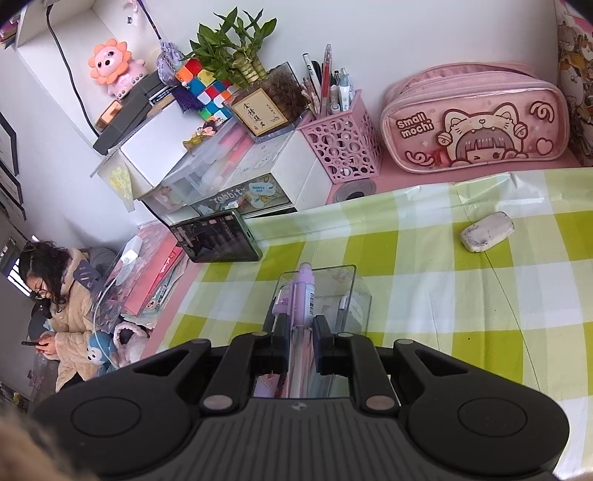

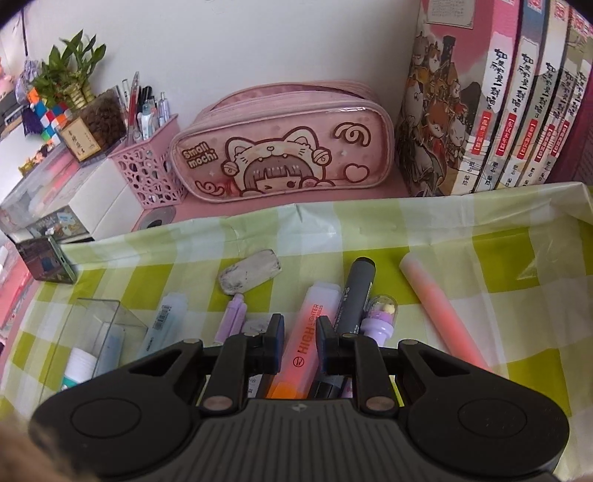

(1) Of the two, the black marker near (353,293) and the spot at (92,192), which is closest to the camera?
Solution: the black marker near (353,293)
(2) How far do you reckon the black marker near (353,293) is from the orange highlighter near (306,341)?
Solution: 4.4 cm
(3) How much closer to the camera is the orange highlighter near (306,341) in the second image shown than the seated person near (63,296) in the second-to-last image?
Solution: 63.8 cm
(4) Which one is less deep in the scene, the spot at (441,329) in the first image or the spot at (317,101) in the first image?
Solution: the spot at (441,329) in the first image
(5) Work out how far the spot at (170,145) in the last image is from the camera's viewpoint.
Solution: 23.8 cm
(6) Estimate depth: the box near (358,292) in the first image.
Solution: 20.1 cm
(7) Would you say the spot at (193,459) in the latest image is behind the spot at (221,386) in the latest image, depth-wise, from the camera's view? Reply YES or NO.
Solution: NO
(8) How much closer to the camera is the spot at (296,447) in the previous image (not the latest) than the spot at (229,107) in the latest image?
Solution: 17.7 cm
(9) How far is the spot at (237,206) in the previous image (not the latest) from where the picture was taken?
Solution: 31.4 cm
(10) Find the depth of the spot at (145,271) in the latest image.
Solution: 25.8 cm
